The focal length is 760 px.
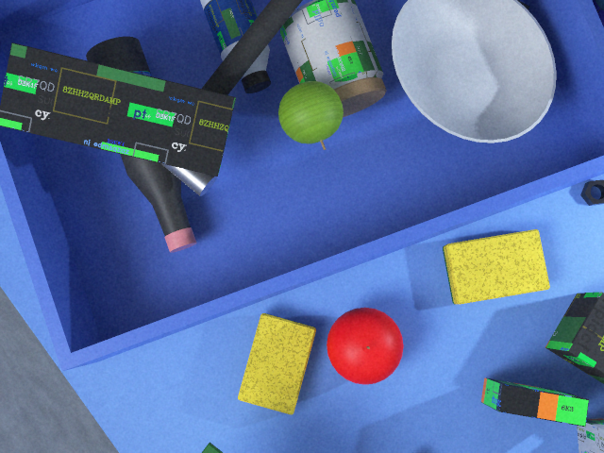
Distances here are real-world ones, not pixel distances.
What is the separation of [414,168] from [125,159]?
12.40 inches

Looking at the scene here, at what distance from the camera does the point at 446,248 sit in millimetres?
814

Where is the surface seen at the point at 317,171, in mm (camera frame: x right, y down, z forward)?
(17, -61, 846)

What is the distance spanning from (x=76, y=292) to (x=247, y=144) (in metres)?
0.243

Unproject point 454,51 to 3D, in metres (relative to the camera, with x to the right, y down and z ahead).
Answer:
(0.161, -0.185, 0.802)

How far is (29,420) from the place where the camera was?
4.367 ft

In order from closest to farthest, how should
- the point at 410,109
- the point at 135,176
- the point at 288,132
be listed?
the point at 288,132
the point at 135,176
the point at 410,109

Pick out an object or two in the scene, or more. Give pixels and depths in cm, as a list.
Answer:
- sponge (276, 363): 80.0 cm
- nut (588, 194): 83.2 cm

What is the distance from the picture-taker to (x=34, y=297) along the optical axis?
0.834 meters

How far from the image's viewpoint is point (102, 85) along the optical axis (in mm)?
682

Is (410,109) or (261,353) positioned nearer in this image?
(261,353)

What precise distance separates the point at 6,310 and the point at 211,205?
0.940 meters

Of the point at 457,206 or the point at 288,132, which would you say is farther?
the point at 457,206

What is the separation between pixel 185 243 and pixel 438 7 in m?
0.360

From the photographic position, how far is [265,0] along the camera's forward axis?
2.846 ft

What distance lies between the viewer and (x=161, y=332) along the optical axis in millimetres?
711

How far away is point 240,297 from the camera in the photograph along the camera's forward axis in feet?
2.344

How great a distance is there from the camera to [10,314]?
160.4 cm
